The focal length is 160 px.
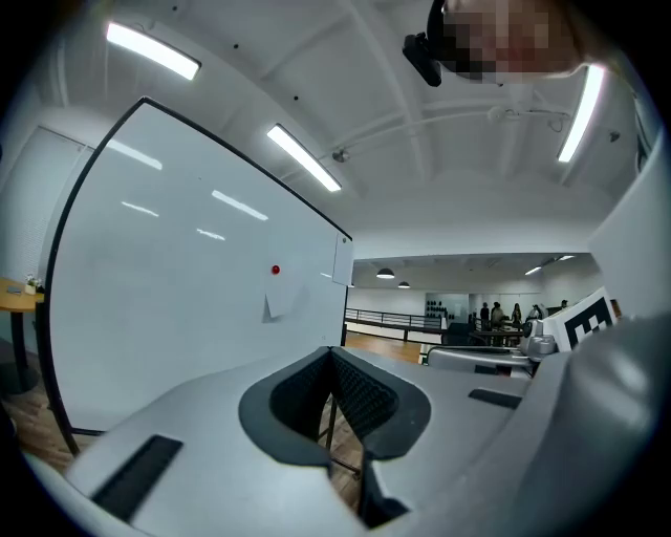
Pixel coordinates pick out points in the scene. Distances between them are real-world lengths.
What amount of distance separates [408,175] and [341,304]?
7.843 ft

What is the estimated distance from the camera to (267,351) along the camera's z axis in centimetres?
49.3

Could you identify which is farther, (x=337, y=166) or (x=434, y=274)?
(x=434, y=274)

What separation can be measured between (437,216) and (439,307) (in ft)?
12.53

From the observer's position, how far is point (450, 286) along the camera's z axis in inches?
175.73

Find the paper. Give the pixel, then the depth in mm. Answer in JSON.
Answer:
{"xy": [280, 305], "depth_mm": 555}

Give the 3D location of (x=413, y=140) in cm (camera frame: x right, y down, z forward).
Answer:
(102.9, -169.6, 160.8)

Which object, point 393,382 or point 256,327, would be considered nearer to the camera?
point 393,382

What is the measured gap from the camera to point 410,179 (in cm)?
224.8

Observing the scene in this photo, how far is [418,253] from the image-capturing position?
263.8 cm

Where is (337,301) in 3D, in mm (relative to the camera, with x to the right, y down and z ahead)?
(11, 182, 871)

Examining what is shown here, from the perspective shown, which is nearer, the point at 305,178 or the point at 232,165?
the point at 232,165

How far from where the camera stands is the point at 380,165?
2038mm

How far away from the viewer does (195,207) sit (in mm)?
319

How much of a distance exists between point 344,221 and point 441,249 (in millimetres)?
2082

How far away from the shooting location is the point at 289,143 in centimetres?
135.6

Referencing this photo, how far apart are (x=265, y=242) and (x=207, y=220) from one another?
20.0 centimetres

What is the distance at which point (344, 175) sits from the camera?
2309mm
